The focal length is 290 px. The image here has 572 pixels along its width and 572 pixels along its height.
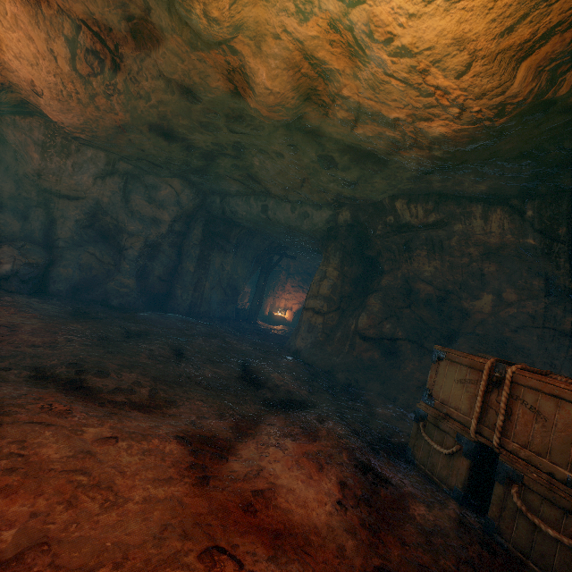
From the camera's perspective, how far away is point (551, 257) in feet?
19.1

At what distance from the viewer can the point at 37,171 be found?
834cm

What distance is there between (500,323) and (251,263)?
10.9 meters

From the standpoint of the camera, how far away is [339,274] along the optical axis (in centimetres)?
930

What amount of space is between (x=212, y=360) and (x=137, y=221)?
6.97m

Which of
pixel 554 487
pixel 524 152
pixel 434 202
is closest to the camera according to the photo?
pixel 554 487

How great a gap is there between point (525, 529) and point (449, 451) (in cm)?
91

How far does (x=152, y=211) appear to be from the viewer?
36.1 ft

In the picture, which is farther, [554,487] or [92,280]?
[92,280]

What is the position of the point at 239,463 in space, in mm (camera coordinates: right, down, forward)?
(-476, 1833, 2955)

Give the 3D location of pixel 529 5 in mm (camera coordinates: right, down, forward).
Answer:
(2024, -2329, 2377)

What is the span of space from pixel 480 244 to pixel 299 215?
5544 mm

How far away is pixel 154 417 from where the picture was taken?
3.41 metres

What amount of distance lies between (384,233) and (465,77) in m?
5.45

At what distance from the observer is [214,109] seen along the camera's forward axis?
213 inches

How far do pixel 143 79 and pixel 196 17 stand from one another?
262cm

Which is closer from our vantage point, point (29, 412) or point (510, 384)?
point (29, 412)

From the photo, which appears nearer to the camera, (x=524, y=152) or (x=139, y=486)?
(x=139, y=486)

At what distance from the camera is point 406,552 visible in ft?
7.80

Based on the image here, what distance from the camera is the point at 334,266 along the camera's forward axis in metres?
9.27

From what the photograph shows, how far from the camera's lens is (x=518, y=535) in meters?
2.70

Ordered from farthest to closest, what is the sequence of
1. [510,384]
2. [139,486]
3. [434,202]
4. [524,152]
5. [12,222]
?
[12,222] → [434,202] → [524,152] → [510,384] → [139,486]

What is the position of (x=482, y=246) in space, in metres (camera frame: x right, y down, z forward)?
(4.83, -0.98, 7.05)
